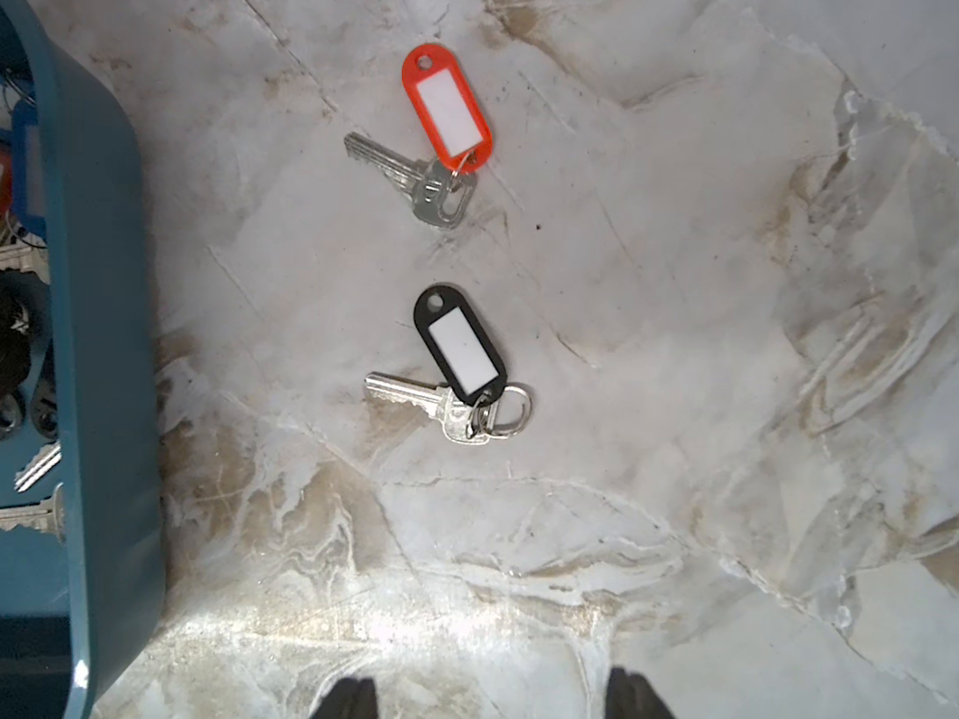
* **finger alignment to the red-tagged key at column 432, row 75:** Left 3cm and up 8cm
* **fingers to the red-tagged key at column 432, row 75 forward along the tool axis:** 19cm
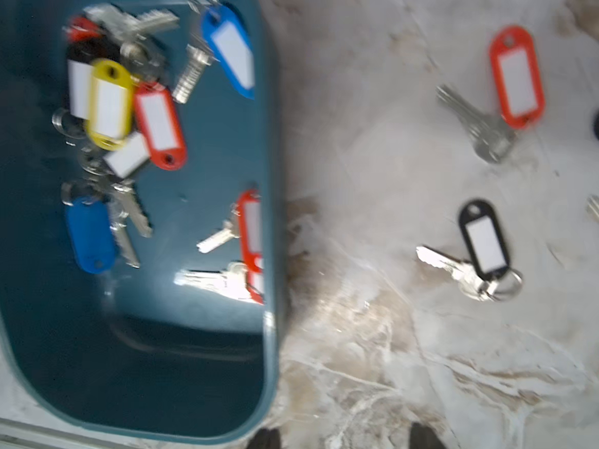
* **finger alignment to the red key tag at column 512, row 48:** Right 9cm and up 9cm
* **fingers to the blue tag at column 87, row 219 forward along the tool axis:** 15cm
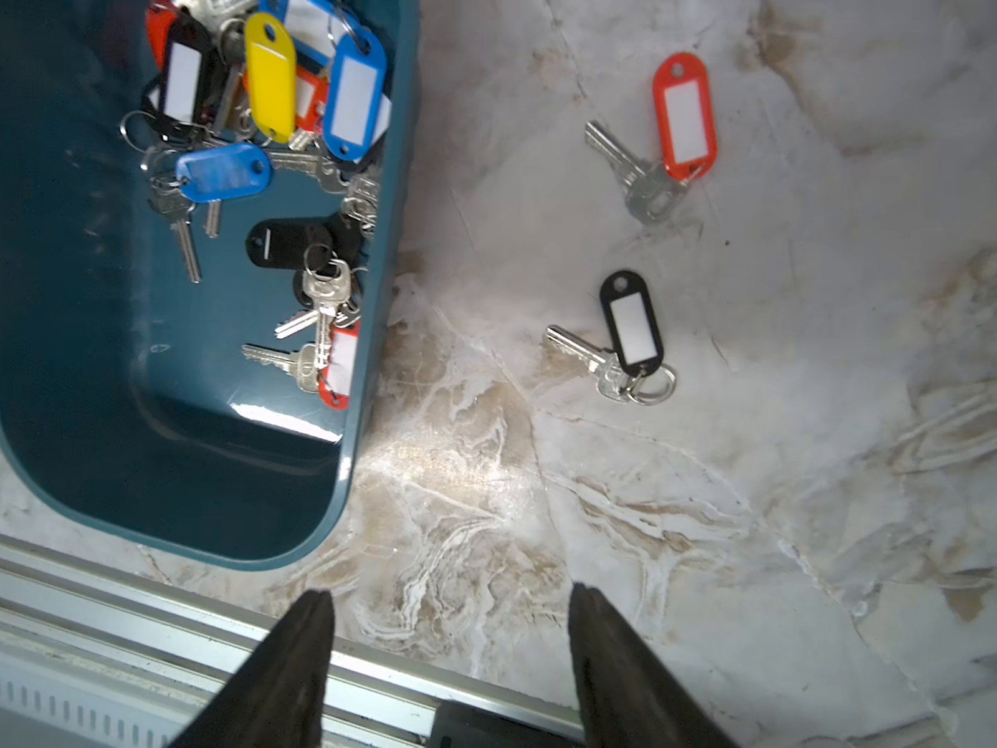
* **finger alignment to the blue tag at column 227, row 172:** Left 11cm and up 8cm
* **fingers to the blue tag at column 227, row 172 forward along the tool axis:** 16cm
